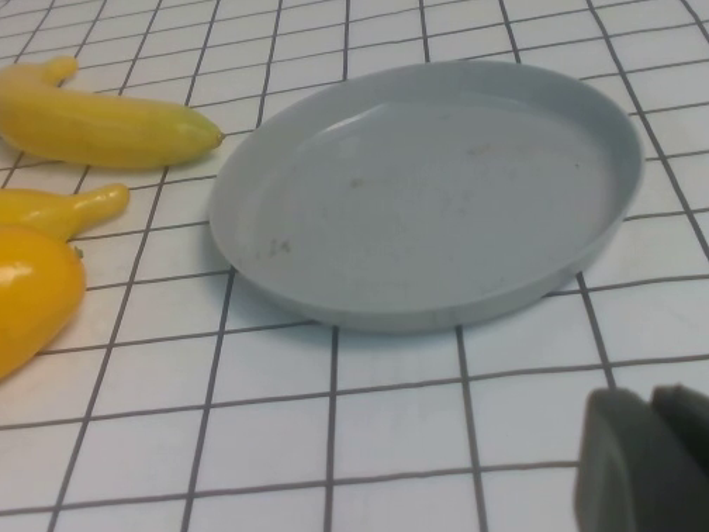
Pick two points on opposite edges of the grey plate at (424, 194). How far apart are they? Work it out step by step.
Actual size ≈ 18.3 cm
Edge pixels: (213, 234), (641, 159)
Size in pixels = sqrt((641 - 213)^2 + (234 - 159)^2) = 435 px
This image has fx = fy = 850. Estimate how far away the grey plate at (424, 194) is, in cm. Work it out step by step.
Distance = focal length * actual size / size in pixels = 850 * 18.3 / 435 = 35.8 cm
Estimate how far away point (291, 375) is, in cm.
32.7
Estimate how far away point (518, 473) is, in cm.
27.4
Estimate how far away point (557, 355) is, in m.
0.307
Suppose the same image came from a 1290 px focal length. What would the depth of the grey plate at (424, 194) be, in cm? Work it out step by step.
Distance = focal length * actual size / size in pixels = 1290 * 18.3 / 435 = 54.3 cm
